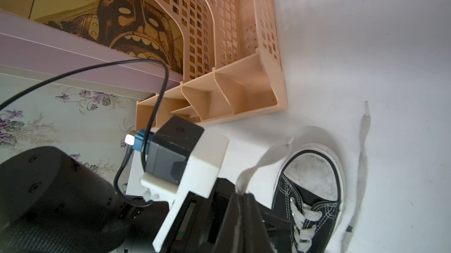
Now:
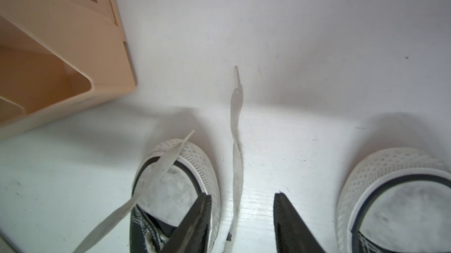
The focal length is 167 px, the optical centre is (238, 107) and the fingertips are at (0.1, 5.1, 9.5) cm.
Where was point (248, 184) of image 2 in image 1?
[371, 190]
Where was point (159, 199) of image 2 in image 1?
[308, 176]
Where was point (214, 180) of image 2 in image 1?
[343, 177]
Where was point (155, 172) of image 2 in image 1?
[307, 159]
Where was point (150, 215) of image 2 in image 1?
[299, 187]
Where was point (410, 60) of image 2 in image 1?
out of view
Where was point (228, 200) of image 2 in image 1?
[350, 199]
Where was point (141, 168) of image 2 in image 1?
[295, 155]
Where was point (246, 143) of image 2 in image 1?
[370, 158]
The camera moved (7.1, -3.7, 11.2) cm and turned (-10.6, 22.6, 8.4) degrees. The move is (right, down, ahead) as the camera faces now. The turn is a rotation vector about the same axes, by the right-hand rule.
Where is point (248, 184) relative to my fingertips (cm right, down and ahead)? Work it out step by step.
In image 1: (371, 190)
Lens distortion: small
Corrected for the turn = (371, 190) rotated by (10.6, -22.6, -8.4) degrees = (287, 132)
Disparity in y = 132 - 184 = -52 px
Pixels from centre = 132 - 107 = 25 px
Depth = (focal length · move down - pixels from centre · move ahead) / disparity = (167 · (-3.7) - 25 · 11.2) / (-52) = (-617.9 - 280) / (-52) = -897.9 / (-52) = 17.3 cm
Right of the camera ≈ 1.0 cm
Down from the camera ≈ 7.5 cm
From the fingertips = (right, down, depth) - fingertips = (1.0, 7.5, 17.3) - (0.1, 5.1, 9.5) = (0.9, 2.4, 7.8) cm
Between the fingers? no
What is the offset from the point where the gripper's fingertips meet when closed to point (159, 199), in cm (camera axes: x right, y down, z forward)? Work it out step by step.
In image 1: (308, 176)
Lens distortion: small
Corrected for the turn = (308, 176) rotated by (10.6, -22.6, -8.4) degrees = (243, 133)
Disparity in x = 243 - 159 = 84 px
Pixels from centre = 243 - 238 = 5 px
Depth = (focal length · move right - pixels from centre · move ahead) / disparity = (167 · 7.1 - 5 · 11.2) / 84 = (1185.7 - 56) / 84 = 1129.7 / 84 = 13.4 cm
Right of the camera ≈ -6.4 cm
Down from the camera ≈ 6.8 cm
From the fingertips = (right, down, depth) - fingertips = (-6.4, 6.8, 13.4) - (0.1, 5.1, 9.5) = (-6.5, 1.7, 3.9) cm
Between the fingers? no
